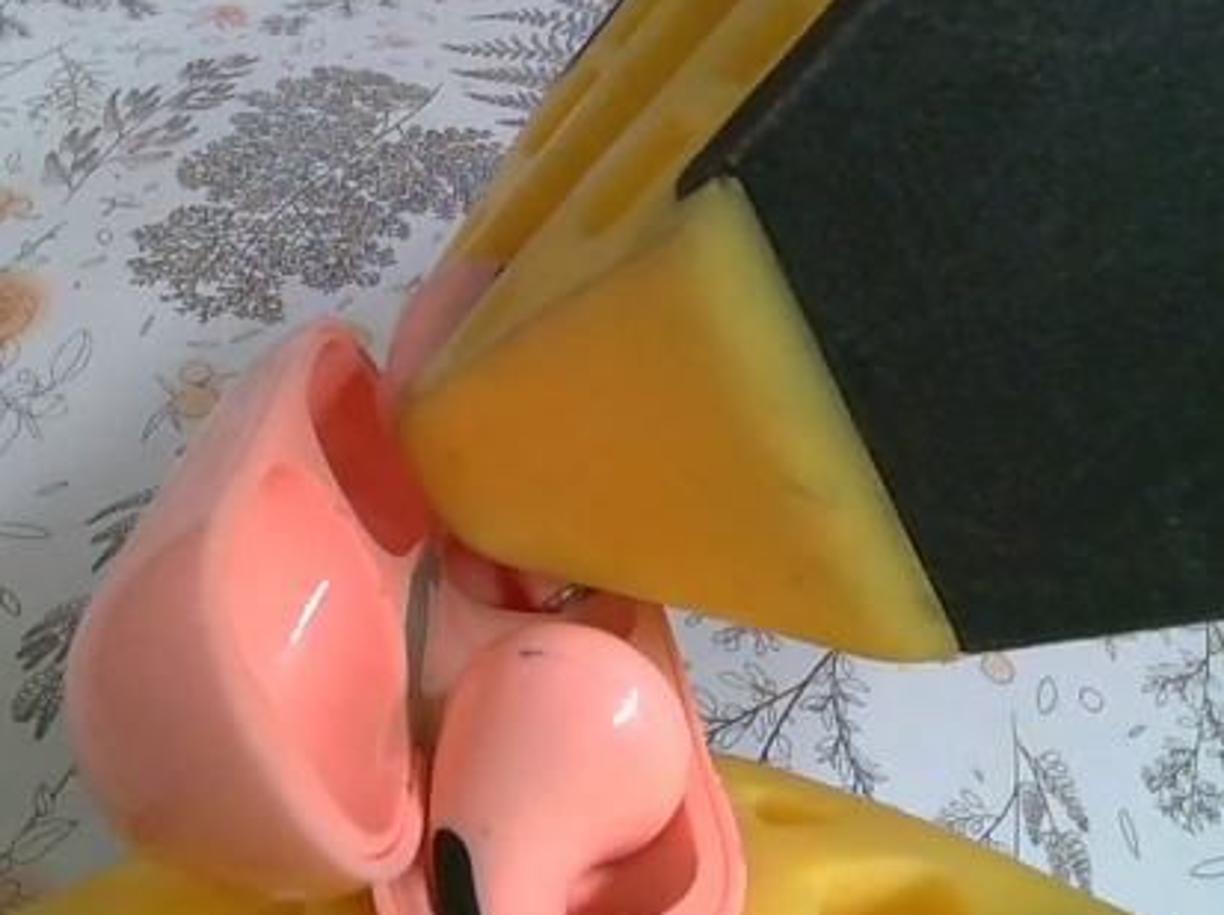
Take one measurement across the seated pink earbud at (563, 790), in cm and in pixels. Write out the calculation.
Real size ~ 1.4 cm
Edge pixels: (435, 758), (670, 817)
Apparent size = sqrt((670 - 435)**2 + (817 - 758)**2) = 242 px
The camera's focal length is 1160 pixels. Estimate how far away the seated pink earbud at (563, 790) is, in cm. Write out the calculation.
Distance from the camera = focal length * real size / apparent size = 1160 * 1.4 / 242 = 6.7 cm
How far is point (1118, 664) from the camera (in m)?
0.281
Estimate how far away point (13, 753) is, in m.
0.222
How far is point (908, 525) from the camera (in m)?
0.065
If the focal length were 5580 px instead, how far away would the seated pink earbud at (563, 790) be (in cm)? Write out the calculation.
Distance from the camera = focal length * real size / apparent size = 5580 * 1.4 / 242 = 32.3 cm
